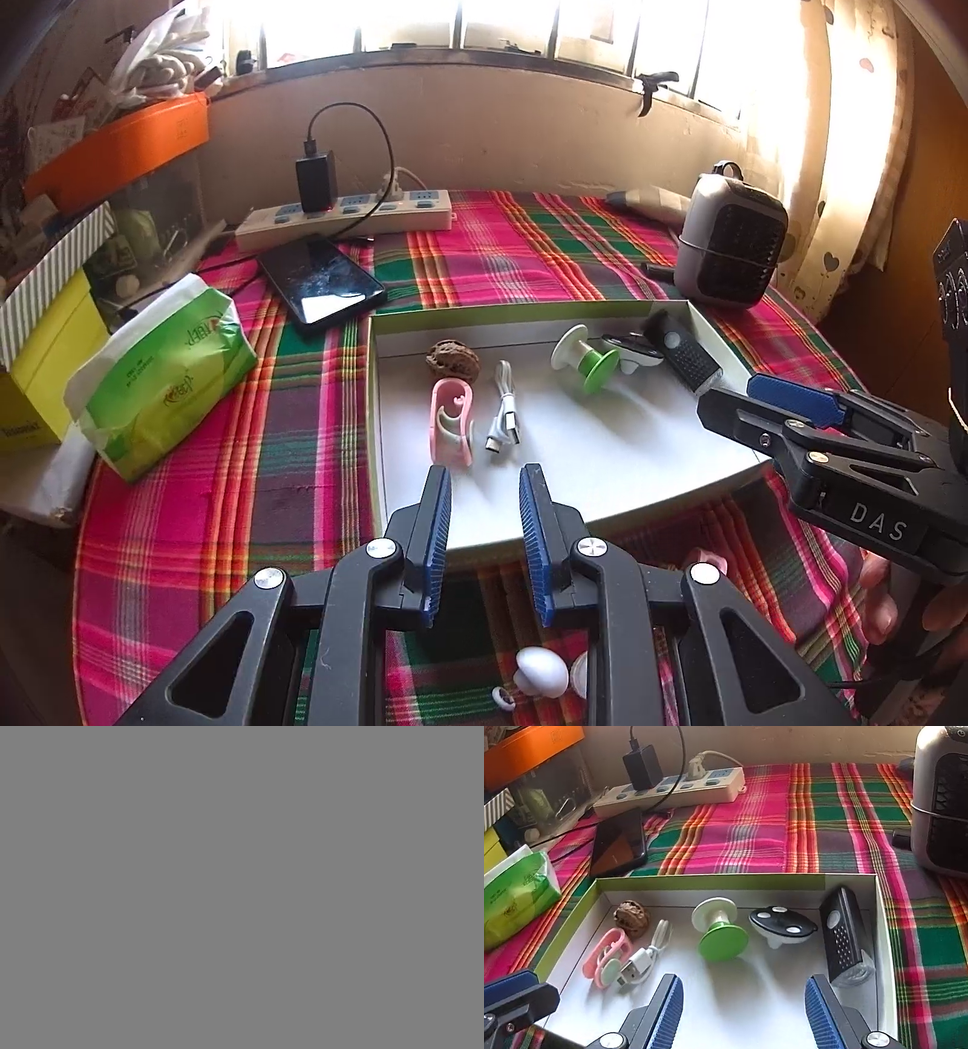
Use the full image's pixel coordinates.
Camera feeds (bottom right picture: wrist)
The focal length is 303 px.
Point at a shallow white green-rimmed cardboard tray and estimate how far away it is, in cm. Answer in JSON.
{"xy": [734, 881], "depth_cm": 22.6}
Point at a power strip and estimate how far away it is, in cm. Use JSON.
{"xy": [678, 796], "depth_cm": 40.6}
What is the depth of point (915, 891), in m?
0.223
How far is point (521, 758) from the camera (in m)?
0.370
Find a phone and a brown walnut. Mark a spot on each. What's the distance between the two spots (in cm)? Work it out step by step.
Phone: at (618, 846), depth: about 34.9 cm
Brown walnut: at (632, 914), depth: about 22.8 cm
Offset in the image plane: about 10.4 cm
Depth offset = 34.9 - 22.8 = 12.1 cm
Distance = sqrt(offset in the image plane^2 + depth offset^2) = sqrt(10.4^2 + 12.1^2) = 16.0 cm
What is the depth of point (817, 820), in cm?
32.6
